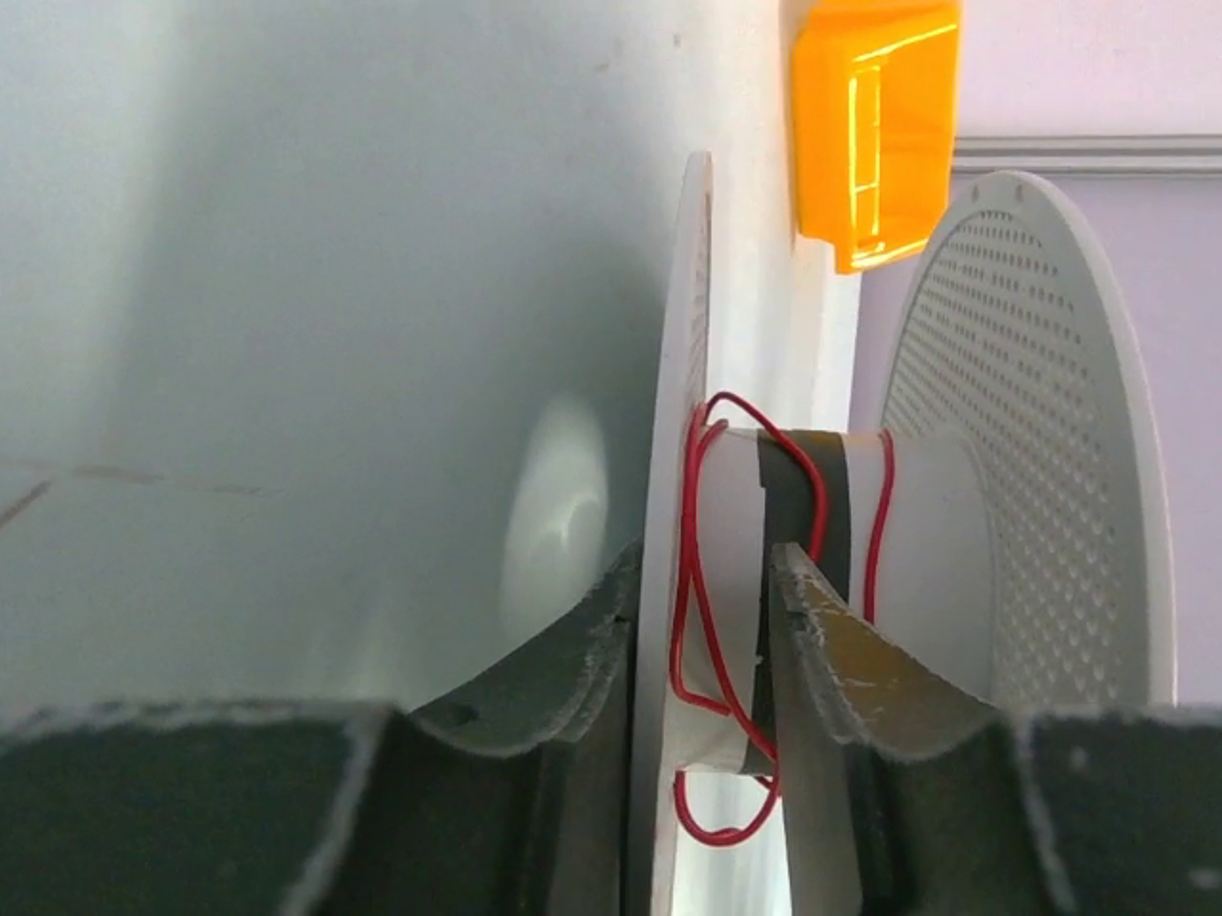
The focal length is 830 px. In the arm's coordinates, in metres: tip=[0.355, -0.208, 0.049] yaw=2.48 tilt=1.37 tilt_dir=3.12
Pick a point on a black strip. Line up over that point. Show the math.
Black strip: at (792, 498)
Going straight down, the gripper lands at: (716, 563)
Offset right in the picture: about 0.040 m
Offset up in the picture: about 0.001 m
Picture right, in the arm's axes = (cos(yaw), sin(yaw)) = (cos(2.48), sin(2.48)) = (-0.789, 0.614)
Picture up, in the arm's axes = (-sin(yaw), cos(yaw)) = (-0.614, -0.789)
Move = offset right * picture right + offset up * picture up = 0.040 * (-0.789, 0.614) + 0.001 * (-0.614, -0.789) = (-0.032, 0.024) m
New position = tip + move = (0.355, -0.208) + (-0.032, 0.024) = (0.323, -0.184) m
Distance to move = sqrt((-0.032)^2 + 0.024^2) = 0.040 m
Already lined up (within 0.02 m)? 0.040 >= 0.02, so no
